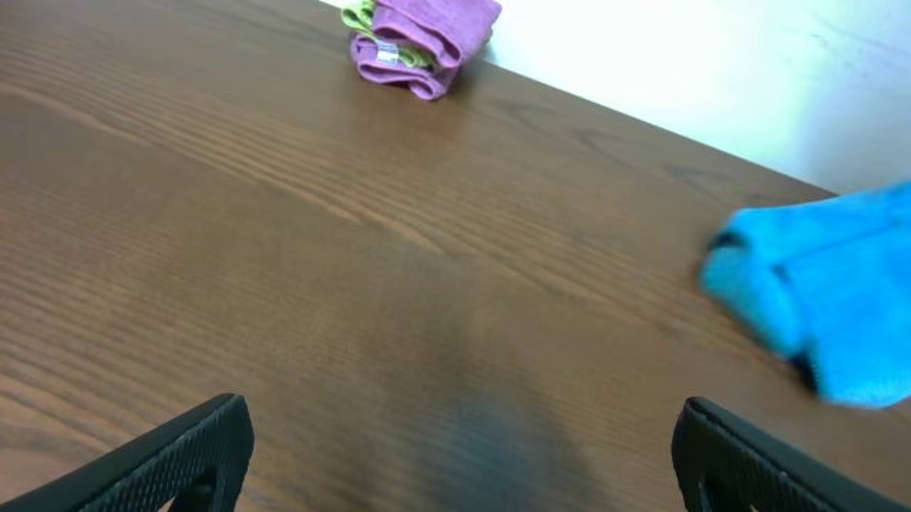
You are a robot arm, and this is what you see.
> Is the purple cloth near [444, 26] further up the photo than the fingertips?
yes
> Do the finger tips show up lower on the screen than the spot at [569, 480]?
no
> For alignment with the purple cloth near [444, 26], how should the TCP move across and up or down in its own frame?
left by 1.4 centimeters / up by 7.6 centimeters
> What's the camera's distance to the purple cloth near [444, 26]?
41.4 centimeters
